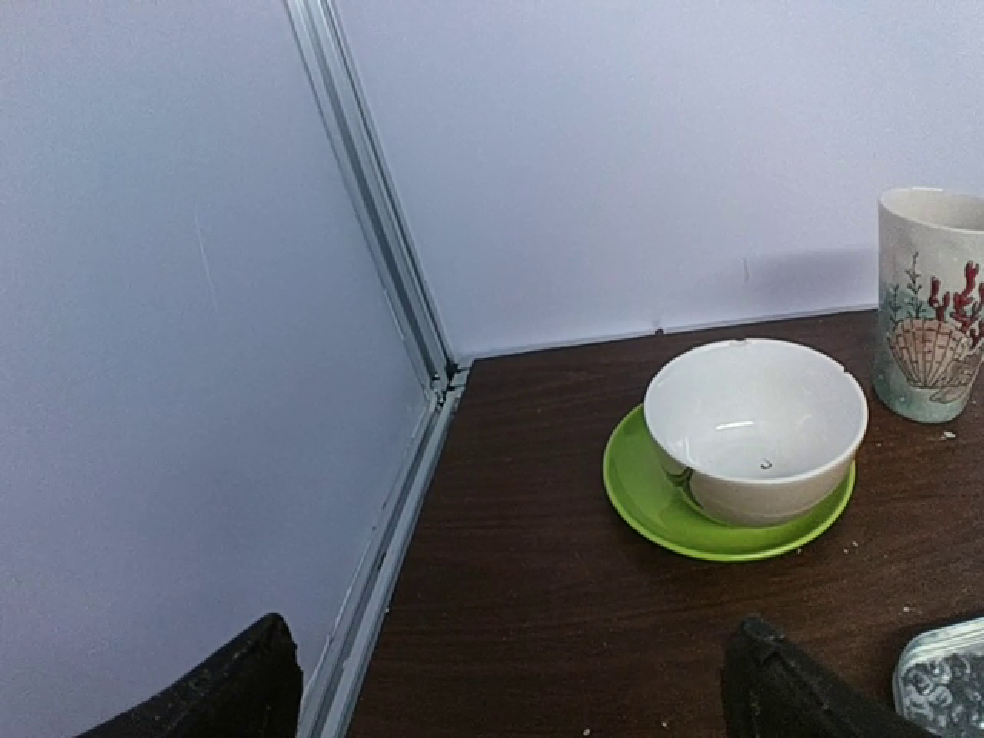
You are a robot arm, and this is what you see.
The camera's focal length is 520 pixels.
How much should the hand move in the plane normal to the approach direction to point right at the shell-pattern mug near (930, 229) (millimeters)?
Right by 227 mm and up by 78 mm
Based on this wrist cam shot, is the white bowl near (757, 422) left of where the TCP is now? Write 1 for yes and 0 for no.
0
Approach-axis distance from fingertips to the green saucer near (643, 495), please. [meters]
0.168 m
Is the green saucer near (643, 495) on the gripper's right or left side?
Right
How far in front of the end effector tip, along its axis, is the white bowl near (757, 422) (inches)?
7.4 in
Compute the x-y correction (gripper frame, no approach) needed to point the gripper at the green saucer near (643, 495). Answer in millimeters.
Right by 75 mm and down by 87 mm
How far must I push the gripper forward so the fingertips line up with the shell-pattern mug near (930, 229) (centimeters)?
16.0 cm
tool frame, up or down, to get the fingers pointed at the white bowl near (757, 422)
Down
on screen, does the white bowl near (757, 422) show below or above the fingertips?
Above
